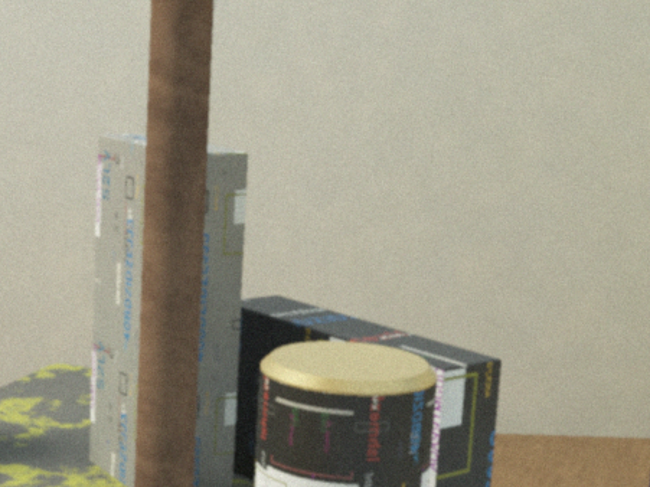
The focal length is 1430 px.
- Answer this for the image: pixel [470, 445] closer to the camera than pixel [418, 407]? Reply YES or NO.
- NO
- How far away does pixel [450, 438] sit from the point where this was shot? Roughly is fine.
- 67 cm
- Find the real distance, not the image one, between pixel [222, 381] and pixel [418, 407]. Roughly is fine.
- 16 cm
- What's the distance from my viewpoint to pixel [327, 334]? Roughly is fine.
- 71 cm
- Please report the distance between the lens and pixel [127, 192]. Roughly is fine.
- 73 cm
